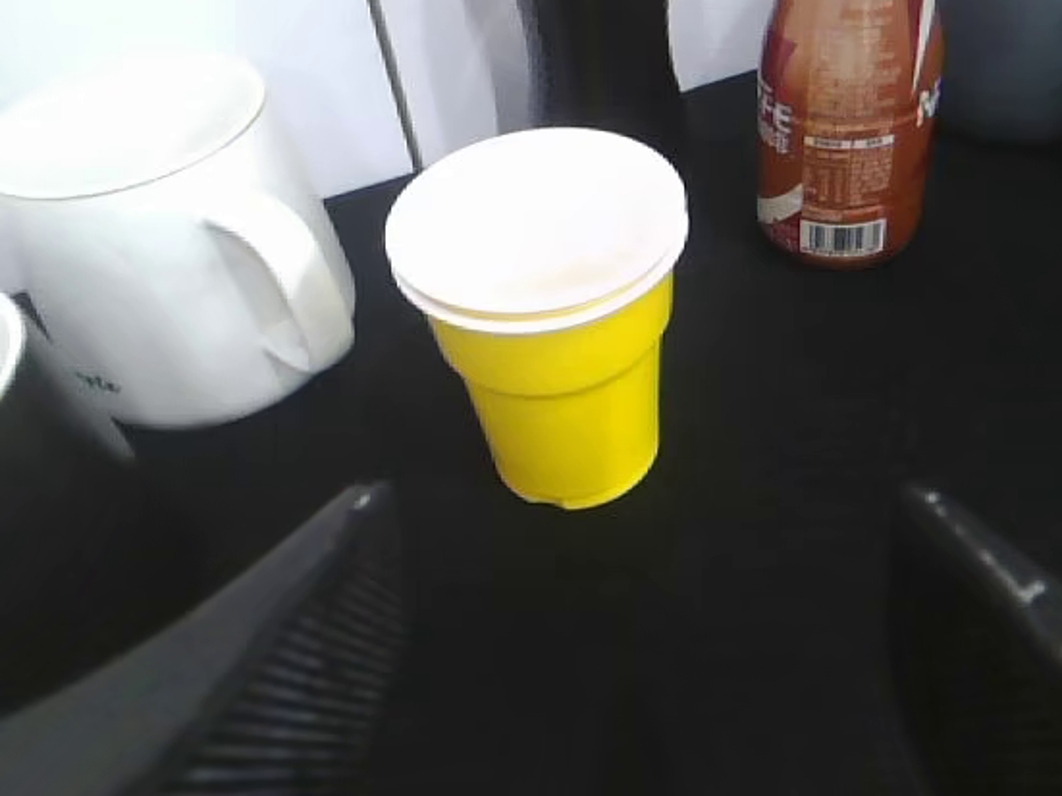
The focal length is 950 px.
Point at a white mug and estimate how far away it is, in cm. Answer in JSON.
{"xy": [189, 284], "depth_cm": 25.8}
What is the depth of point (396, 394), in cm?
28.5
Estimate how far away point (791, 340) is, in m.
0.289
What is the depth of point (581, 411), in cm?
22.3
